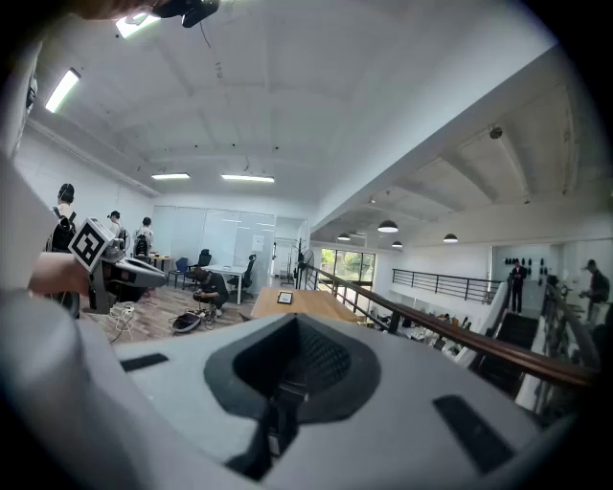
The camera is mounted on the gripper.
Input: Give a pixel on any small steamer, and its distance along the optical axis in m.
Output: I'd need a view that shows the small steamer, and this one doesn't.
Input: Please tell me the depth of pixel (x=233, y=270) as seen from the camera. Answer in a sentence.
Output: From where the picture was taken, pixel (x=233, y=270) is about 3.36 metres away.
